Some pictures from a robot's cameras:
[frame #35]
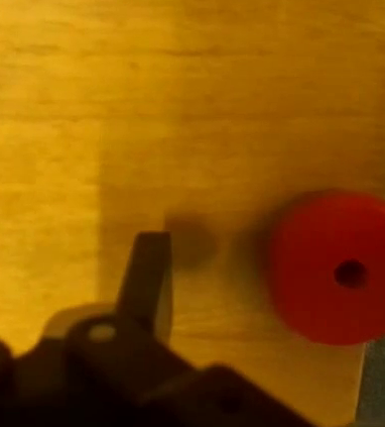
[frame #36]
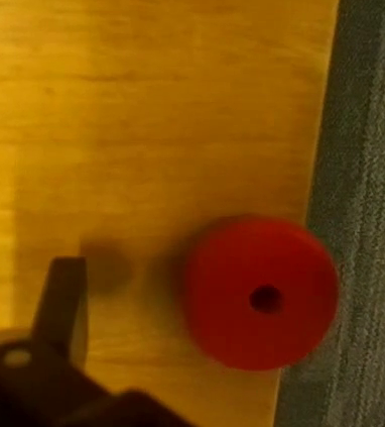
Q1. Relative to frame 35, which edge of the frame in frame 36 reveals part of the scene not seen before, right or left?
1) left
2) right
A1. 2

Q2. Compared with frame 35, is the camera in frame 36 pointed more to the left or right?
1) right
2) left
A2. 1

